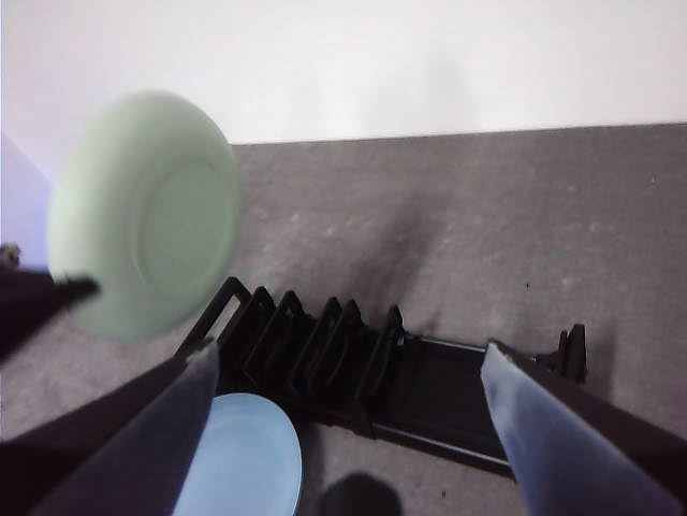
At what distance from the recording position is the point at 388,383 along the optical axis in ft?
1.629

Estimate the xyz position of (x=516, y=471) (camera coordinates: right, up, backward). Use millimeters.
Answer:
(38, -50, -112)

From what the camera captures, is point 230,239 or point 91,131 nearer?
point 91,131

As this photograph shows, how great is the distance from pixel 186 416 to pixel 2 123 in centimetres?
151.7

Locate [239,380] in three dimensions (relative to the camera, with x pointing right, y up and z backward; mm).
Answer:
(-123, -136, -533)

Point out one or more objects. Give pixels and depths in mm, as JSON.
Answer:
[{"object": "green plate", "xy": [145, 216], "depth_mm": 306}, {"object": "rack", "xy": [428, 391], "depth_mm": 489}, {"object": "blue plate", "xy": [242, 457], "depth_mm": 513}]

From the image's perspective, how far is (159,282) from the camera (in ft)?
1.063

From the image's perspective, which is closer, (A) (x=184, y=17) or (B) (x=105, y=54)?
(A) (x=184, y=17)

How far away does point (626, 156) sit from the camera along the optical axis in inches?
24.57

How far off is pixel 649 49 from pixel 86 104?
42.66 inches

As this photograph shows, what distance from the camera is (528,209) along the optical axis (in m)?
0.618

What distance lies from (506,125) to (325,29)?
12.22 inches

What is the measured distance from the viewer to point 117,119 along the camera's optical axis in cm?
29.5

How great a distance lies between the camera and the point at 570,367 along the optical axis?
387 millimetres

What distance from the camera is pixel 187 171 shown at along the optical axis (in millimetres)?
334

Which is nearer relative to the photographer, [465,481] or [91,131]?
[91,131]

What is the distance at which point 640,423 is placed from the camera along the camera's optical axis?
8.9cm

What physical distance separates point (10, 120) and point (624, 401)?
1.481 meters
